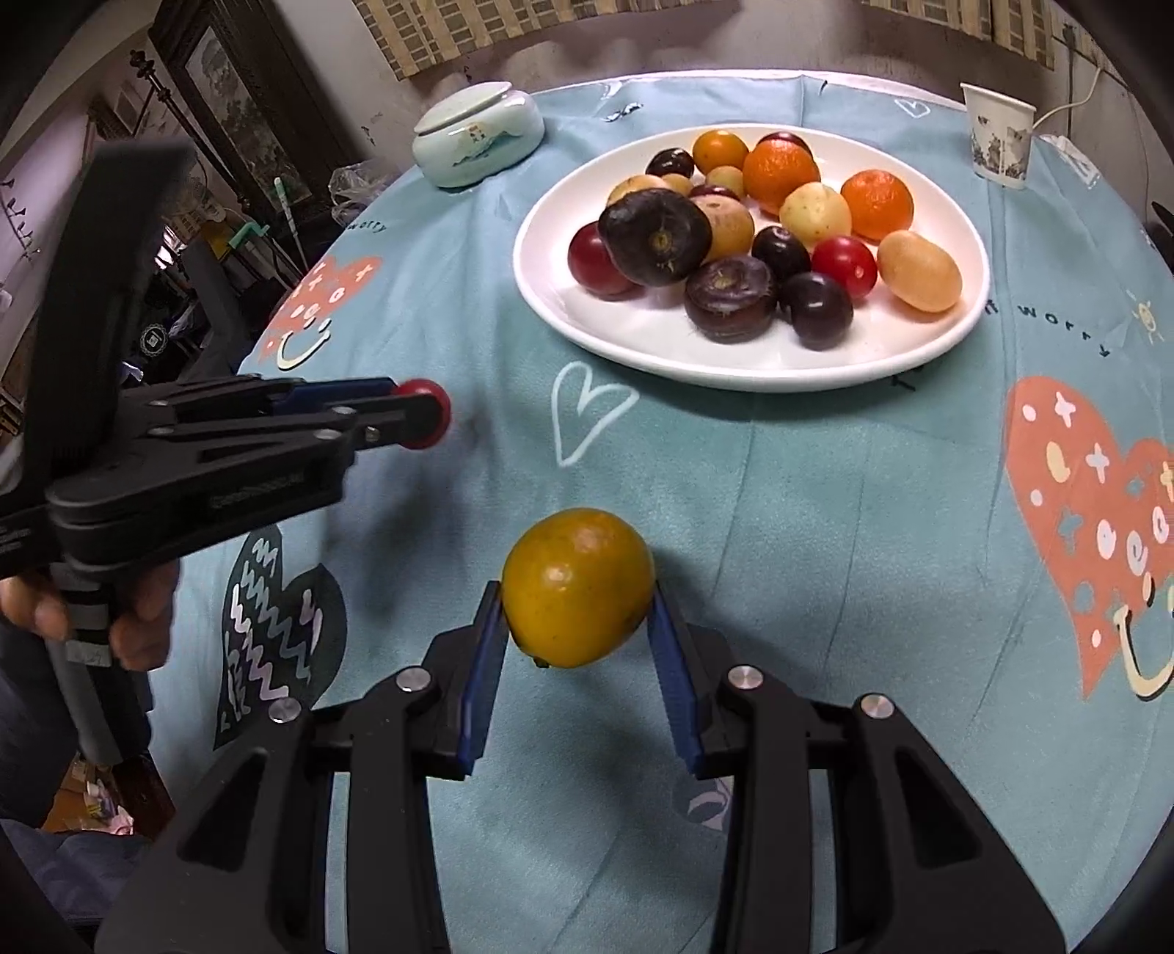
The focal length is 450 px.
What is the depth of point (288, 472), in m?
0.087
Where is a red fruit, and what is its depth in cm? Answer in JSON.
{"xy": [845, 260], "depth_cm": 15.1}
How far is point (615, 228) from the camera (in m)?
0.165
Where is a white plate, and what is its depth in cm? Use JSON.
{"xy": [646, 332], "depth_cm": 19.4}
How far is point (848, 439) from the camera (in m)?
0.148
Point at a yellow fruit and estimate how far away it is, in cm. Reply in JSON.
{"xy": [577, 577], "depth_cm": 10.0}
